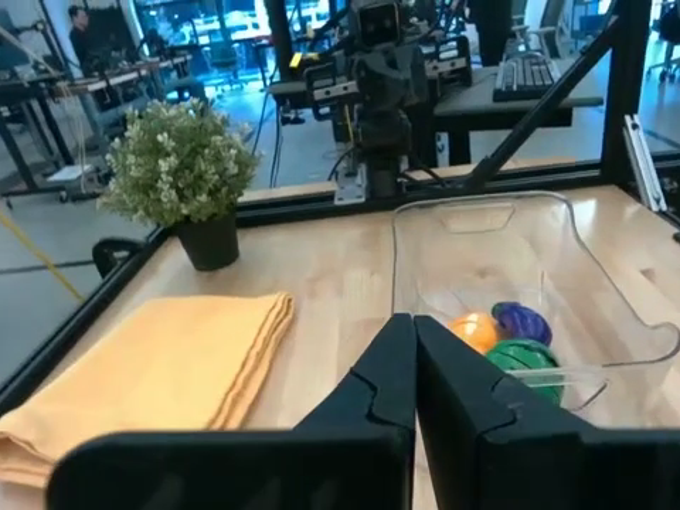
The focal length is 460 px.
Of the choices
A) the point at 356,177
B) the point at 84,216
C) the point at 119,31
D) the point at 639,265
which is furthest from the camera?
the point at 119,31

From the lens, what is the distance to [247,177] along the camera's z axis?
1.889ft

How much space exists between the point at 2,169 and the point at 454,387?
4996mm

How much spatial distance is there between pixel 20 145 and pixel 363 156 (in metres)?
4.425

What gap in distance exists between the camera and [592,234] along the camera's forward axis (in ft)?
1.822

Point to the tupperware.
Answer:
[527,303]

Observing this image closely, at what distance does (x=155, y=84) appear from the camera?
4351 millimetres

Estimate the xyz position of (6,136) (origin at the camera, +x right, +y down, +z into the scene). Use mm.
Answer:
(-2558, -910, 3712)

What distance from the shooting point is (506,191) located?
0.688 metres

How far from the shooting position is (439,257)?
0.569m

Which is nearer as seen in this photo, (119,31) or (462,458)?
(462,458)

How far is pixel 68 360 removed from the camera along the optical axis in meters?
0.499

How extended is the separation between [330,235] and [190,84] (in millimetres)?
4305

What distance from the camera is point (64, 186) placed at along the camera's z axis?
367.0cm

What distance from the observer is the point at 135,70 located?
4126mm

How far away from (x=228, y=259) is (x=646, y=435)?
62.3cm

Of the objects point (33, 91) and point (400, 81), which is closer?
point (400, 81)

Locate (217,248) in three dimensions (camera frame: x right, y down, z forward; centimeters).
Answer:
(-15.7, -0.8, 60.8)
